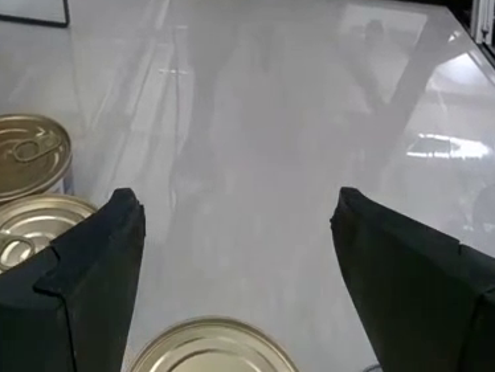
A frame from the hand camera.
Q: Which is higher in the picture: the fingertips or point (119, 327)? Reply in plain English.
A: In the picture, the fingertips appear higher than point (119, 327).
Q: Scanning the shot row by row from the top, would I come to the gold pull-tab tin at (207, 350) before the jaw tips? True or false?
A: False.
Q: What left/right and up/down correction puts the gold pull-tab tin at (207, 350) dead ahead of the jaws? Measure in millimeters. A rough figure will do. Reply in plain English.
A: The gripper is lined up with the gold pull-tab tin at (207, 350) once it moves 6 mm to the left and 108 mm down.
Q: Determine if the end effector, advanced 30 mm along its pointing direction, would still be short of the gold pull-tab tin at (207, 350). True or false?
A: true
